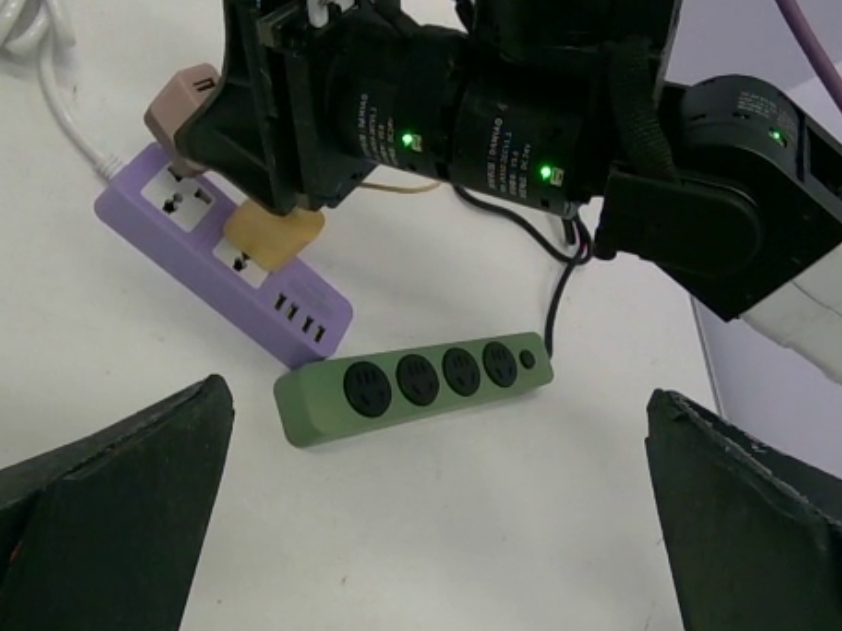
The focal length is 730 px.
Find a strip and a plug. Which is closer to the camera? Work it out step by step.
Strip: at (220, 261), depth ~ 41.5 cm
Plug: at (183, 102), depth ~ 35.1 cm
Depths: 35.1 < 41.5
Answer: plug
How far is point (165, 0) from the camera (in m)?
0.492
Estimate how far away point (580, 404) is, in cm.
66.8
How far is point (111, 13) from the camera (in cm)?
45.7
